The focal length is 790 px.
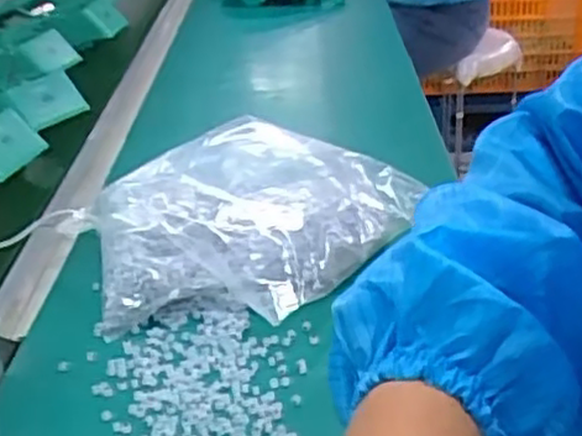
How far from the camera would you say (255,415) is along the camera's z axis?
1.395ft

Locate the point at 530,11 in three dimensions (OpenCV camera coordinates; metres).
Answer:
(0.714, -0.616, 2.268)

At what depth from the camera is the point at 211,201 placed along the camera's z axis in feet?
1.776

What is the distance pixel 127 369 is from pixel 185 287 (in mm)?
67

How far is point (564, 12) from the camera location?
2.305 m

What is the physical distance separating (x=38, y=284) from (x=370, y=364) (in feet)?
1.117

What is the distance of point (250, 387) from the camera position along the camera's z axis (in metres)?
0.446

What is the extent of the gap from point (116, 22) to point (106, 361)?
68.1 cm

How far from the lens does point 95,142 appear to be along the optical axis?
2.568 ft

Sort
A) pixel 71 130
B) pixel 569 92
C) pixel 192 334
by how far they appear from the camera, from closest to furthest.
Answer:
1. pixel 569 92
2. pixel 192 334
3. pixel 71 130

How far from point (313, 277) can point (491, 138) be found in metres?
0.185

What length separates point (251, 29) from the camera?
1113mm

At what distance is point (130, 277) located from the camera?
1.672 feet

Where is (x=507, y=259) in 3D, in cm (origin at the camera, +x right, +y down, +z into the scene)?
(7.8, 1.5, 27.6)

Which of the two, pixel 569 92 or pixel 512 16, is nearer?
pixel 569 92

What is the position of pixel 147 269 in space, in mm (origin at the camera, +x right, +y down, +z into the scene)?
(-90, 33, 512)

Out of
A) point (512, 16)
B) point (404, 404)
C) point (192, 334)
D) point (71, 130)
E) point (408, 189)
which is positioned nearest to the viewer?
point (404, 404)

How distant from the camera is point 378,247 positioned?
1.778 ft

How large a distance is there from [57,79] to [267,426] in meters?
0.497

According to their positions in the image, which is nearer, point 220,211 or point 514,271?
point 514,271

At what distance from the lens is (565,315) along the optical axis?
0.280 meters

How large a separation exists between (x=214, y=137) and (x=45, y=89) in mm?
249

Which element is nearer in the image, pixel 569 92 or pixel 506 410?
pixel 506 410
